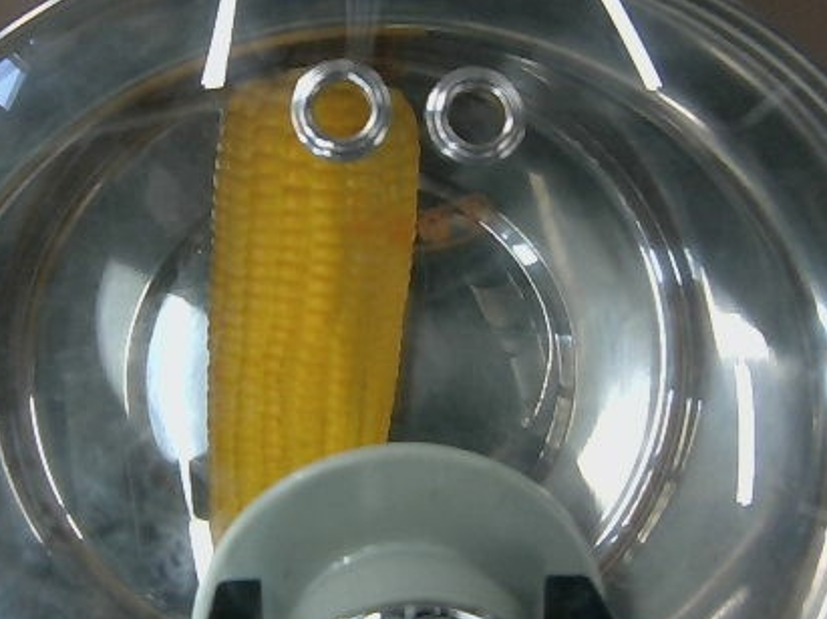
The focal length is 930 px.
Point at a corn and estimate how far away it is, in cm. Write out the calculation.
Location: (312, 234)
Endpoints: (209, 302), (402, 310)
Span in the image = sqrt((402 - 209)**2 + (310 - 302)**2) = 193 px
True span ~ 4.8 cm
Depth = focal length * true span / span in the image = 930 * 4.8 / 193 = 23.1 cm
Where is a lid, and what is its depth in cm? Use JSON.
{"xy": [683, 286], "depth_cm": 24.8}
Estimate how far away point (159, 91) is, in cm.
18.2
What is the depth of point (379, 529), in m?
0.153
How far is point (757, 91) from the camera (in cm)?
17.6
